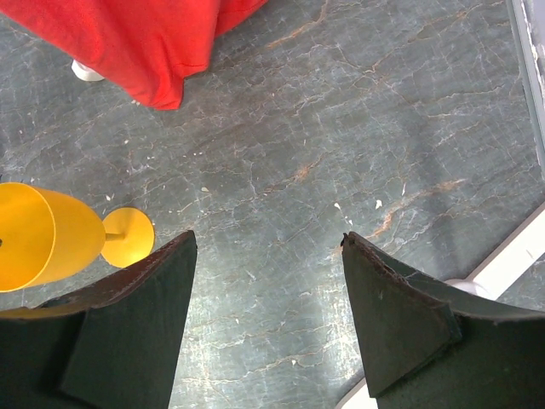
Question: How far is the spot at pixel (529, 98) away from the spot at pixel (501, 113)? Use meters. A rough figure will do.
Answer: 0.04 meters

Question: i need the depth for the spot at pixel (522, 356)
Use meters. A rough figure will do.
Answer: 0.05 meters

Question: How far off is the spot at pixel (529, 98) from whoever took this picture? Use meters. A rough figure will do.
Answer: 0.38 meters

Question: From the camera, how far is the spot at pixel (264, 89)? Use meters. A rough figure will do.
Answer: 0.41 meters

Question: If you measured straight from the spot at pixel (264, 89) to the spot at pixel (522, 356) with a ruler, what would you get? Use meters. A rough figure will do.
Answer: 0.40 meters

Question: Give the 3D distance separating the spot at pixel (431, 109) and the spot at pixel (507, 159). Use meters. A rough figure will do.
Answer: 0.10 meters

